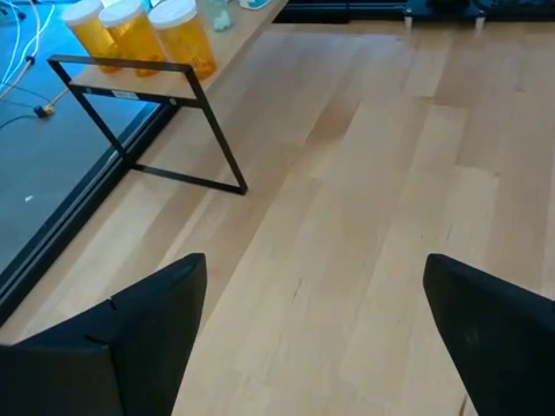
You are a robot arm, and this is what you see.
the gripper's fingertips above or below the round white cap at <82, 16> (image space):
Below
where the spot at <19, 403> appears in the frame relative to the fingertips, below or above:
Below
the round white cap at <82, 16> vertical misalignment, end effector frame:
114 mm up
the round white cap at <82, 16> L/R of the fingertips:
Left
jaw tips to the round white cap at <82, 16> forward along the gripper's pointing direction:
329 mm
